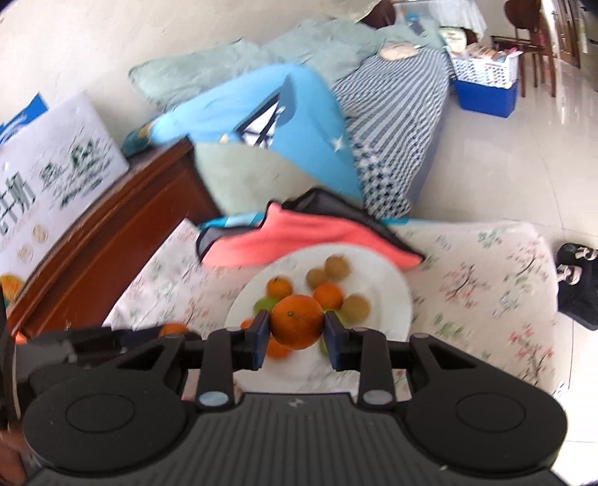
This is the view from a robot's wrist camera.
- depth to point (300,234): 37.3 cm
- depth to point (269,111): 35.1 cm
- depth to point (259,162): 43.1 cm
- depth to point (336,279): 31.0 cm
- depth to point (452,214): 78.7 cm
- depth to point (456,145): 106.2 cm
